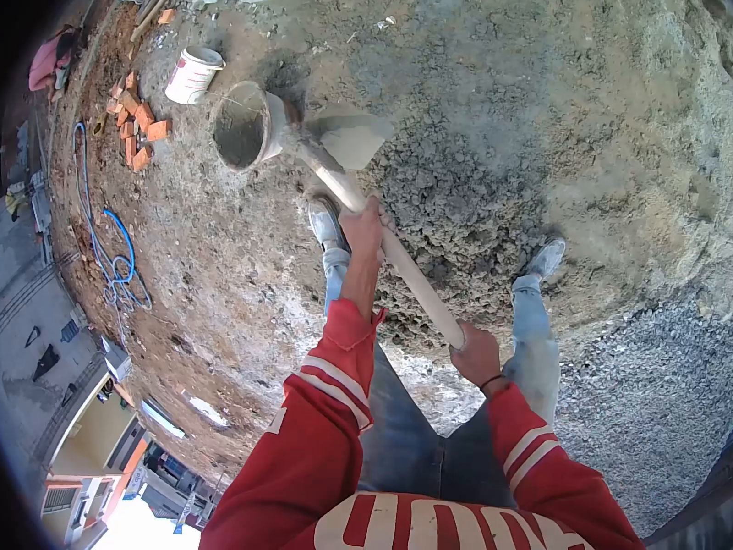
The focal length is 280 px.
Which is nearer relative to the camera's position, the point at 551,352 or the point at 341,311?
the point at 341,311

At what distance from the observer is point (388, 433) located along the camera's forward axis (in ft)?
1.567

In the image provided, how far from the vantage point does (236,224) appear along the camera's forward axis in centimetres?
113.4

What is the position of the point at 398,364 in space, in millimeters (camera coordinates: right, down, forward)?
(155, 448, 1356)

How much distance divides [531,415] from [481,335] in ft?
0.575

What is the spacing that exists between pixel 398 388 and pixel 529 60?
1.054 meters

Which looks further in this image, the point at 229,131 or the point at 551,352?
the point at 229,131

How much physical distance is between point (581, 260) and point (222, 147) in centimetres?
132.8

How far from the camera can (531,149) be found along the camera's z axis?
0.740 metres

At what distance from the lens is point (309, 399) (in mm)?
320

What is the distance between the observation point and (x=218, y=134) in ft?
2.444

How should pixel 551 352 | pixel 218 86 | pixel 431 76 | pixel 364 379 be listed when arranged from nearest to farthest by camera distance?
pixel 364 379 → pixel 551 352 → pixel 431 76 → pixel 218 86

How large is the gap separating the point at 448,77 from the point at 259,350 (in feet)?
5.556

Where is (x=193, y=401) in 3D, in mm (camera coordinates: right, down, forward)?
(-2782, 1932, 3494)

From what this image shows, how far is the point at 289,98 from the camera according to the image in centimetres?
81.0

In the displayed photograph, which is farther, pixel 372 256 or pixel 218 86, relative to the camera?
pixel 218 86

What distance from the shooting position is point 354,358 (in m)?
0.371

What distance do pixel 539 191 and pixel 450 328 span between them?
2.097ft

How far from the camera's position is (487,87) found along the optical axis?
0.686m

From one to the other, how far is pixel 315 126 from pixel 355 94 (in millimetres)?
389

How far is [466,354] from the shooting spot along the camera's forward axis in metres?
0.459

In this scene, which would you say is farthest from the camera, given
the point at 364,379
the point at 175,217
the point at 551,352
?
the point at 175,217

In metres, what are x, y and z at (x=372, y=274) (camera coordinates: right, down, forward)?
(0.009, 0.000, 0.444)
